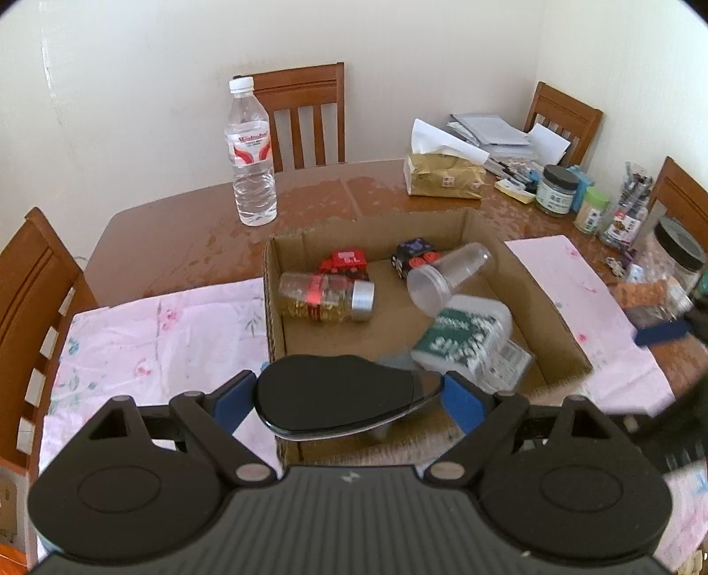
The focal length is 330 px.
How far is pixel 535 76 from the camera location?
43.25 inches

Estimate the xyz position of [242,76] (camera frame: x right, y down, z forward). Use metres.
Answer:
(-0.378, -0.771, 0.920)

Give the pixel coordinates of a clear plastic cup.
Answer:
[449, 276]

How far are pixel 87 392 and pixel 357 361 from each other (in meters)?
0.338

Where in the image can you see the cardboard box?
(275, 309)

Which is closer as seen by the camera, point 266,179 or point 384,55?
point 266,179

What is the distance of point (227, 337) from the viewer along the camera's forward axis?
1.091ft

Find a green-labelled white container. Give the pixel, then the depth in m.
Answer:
(465, 338), 0.250 m

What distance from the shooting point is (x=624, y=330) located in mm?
325

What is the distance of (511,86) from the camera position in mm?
1139

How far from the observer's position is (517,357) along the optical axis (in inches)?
11.08

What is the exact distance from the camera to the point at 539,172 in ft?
1.888

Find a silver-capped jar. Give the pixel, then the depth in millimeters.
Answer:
(325, 297), 305 millimeters

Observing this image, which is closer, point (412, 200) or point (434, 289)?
point (434, 289)

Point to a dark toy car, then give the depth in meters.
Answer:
(413, 255), 0.361 meters

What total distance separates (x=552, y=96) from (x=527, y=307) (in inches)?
52.26

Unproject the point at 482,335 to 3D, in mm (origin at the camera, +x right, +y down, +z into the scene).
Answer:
(105, 30, 246)

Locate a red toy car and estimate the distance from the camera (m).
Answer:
(344, 264), 0.351 m

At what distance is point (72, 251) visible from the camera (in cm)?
115.7

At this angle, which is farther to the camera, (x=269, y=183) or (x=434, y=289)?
(x=269, y=183)

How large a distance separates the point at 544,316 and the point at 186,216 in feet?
1.787

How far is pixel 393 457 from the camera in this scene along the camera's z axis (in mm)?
193

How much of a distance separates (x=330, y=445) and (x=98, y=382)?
0.899 ft
